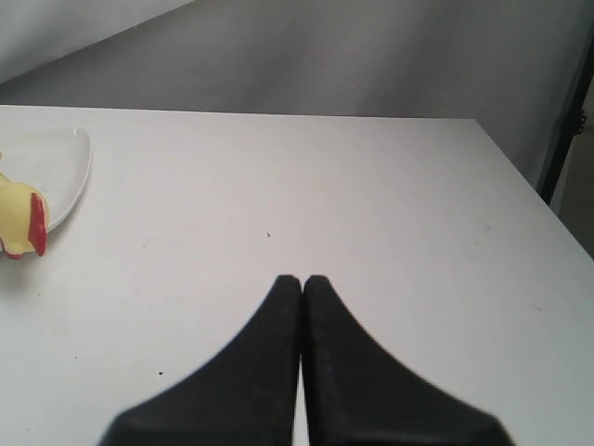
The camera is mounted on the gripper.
* **Euclidean the surface at (373,266)–the surface at (17,396):** 27.7 centimetres
* **estimated depth of the plate at (66,166):** 50.7 centimetres
* **the surface at (207,167) distance from viewpoint:** 52.7 centimetres
* **the surface at (540,342) or the surface at (490,238) farther away:** the surface at (490,238)
* **greater camera distance (the surface at (308,177), the surface at (545,329)):** the surface at (308,177)
* **distance from the surface at (490,238) to the plate at (66,166):** 45.2 centimetres
